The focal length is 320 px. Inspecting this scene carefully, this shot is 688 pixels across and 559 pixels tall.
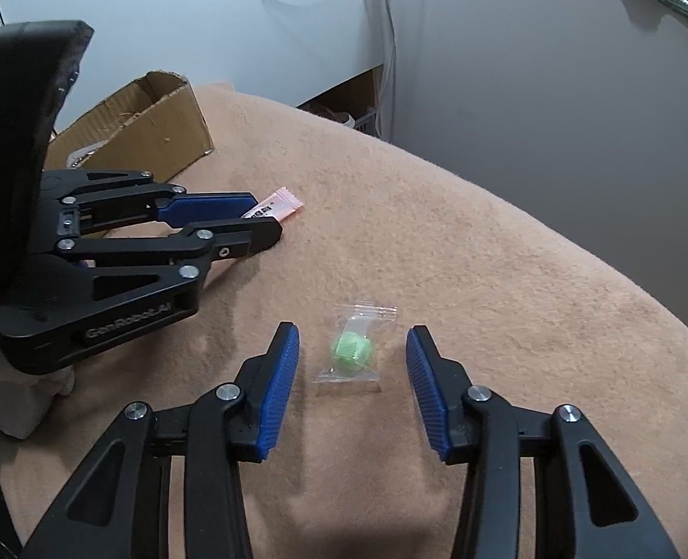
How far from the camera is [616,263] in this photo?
477mm

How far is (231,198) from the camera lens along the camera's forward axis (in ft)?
0.54

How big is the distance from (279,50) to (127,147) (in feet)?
1.22

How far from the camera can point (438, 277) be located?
14.3cm

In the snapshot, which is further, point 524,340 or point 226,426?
point 524,340

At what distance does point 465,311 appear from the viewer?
13.2cm

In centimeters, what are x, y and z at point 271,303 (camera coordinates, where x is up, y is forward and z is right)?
(-1.2, 14.8, -3.4)

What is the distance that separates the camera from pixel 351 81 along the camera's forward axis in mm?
640

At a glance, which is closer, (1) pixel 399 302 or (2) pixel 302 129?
(1) pixel 399 302

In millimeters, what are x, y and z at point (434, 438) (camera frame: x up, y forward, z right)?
(-43, 74, 24)

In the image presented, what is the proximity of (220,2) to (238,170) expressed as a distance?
1.076 ft

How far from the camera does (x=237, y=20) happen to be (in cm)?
32.5

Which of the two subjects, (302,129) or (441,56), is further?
(441,56)

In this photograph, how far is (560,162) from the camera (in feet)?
1.50

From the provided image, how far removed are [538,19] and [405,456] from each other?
1.871 ft

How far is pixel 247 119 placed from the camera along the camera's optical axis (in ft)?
0.81

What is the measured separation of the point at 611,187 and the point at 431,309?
53.8 centimetres

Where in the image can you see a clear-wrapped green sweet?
(352,350)
